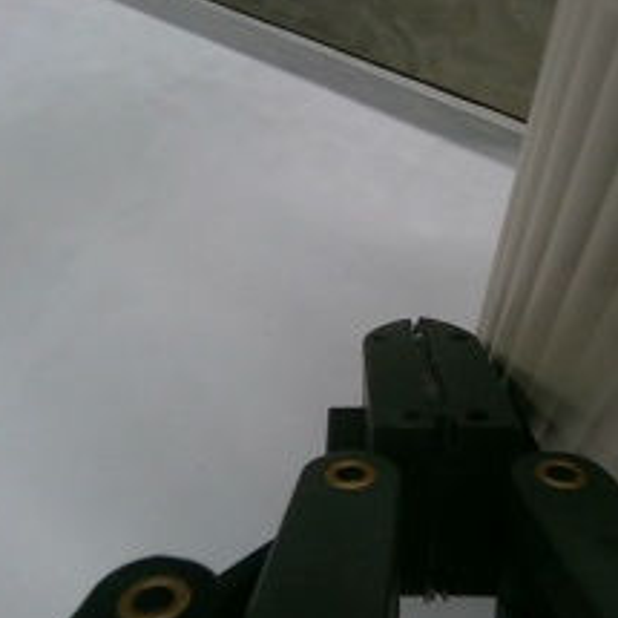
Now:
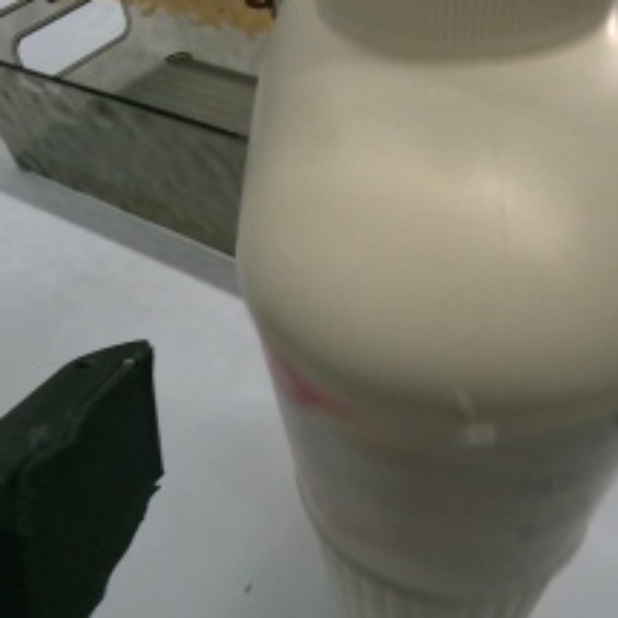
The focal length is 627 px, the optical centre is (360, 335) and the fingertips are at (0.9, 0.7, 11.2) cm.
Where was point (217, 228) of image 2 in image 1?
[363, 36]
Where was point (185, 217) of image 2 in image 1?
[321, 22]
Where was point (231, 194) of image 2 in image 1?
out of view
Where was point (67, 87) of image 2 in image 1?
out of view
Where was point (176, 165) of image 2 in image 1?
out of view
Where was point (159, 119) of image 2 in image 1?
out of view
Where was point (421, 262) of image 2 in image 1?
out of view
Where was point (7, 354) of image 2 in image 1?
[89, 159]
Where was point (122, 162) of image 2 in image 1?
out of view
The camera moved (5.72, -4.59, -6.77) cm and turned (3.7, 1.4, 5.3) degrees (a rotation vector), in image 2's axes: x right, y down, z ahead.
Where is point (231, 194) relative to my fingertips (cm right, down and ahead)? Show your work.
Match in image 1: out of view, so can't triangulate
Depth by eye ≈ 27.2 cm
Right of the camera = (x - centre x) × depth / focal length = (231 - 360) × 27.2 / 627 = -5.6 cm
Down from the camera = (y - centre y) × depth / focal length = (194 - 335) × 27.2 / 627 = -6.1 cm
From the fingertips = (right, down, depth) - fingertips = (-5.6, -6.1, 27.2) - (0.9, 0.7, 11.2) = (-6.5, -6.8, 16.0) cm
If I closed now, would that point be between the fingertips? no
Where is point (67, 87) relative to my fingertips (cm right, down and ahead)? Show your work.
Match in image 1: out of view, so can't triangulate
Depth by eye ≈ 27.9 cm
Right of the camera ≈ -13.2 cm
Down from the camera ≈ -11.1 cm
From the fingertips = (right, down, depth) - fingertips = (-13.2, -11.1, 27.9) - (0.9, 0.7, 11.2) = (-14.1, -11.8, 16.7) cm
If I closed now, would that point be between the fingertips? no
